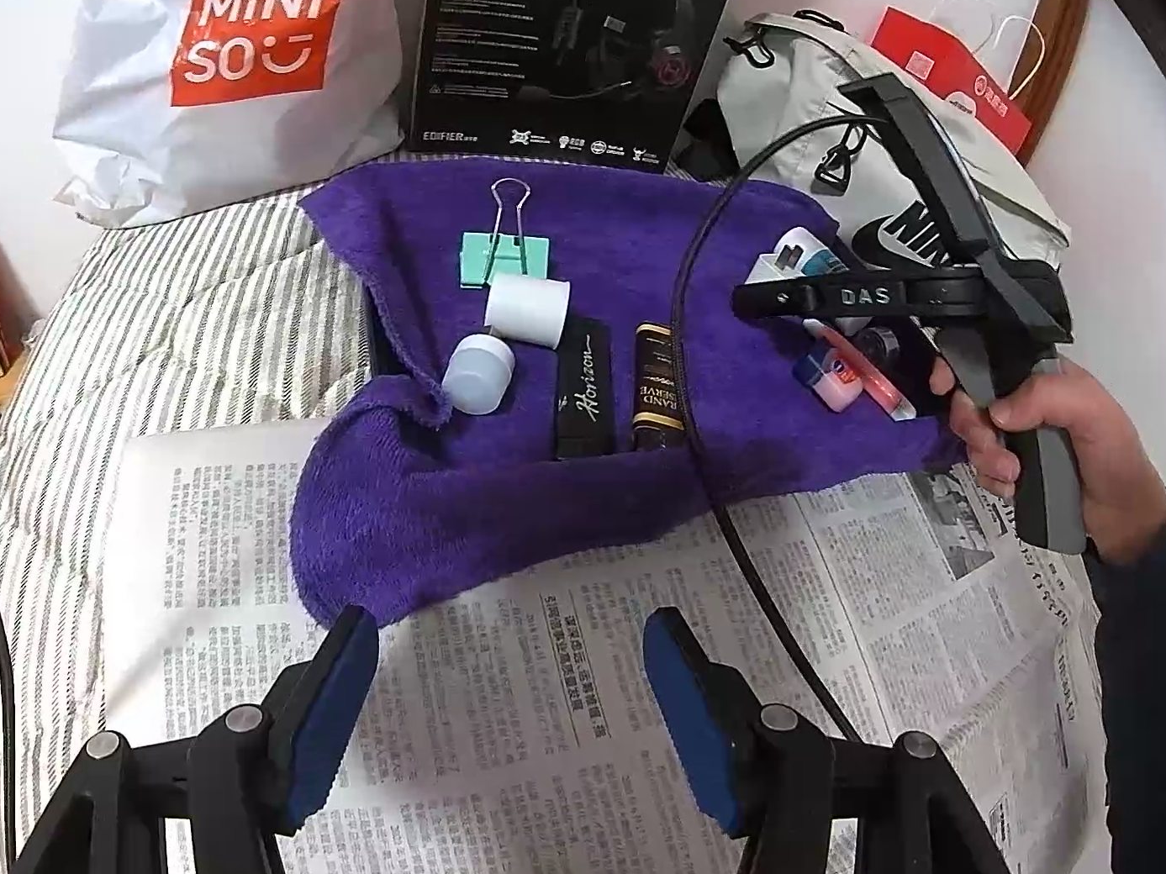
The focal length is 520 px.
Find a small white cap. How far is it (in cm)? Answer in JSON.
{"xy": [478, 371], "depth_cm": 17.9}
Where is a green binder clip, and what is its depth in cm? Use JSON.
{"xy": [488, 255], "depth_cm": 22.5}
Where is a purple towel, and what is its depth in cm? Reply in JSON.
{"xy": [423, 501], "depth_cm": 13.3}
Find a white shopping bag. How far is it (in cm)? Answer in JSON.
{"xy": [222, 118], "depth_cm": 19.5}
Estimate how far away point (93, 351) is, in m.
0.19
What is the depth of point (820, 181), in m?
0.29
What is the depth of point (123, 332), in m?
0.20
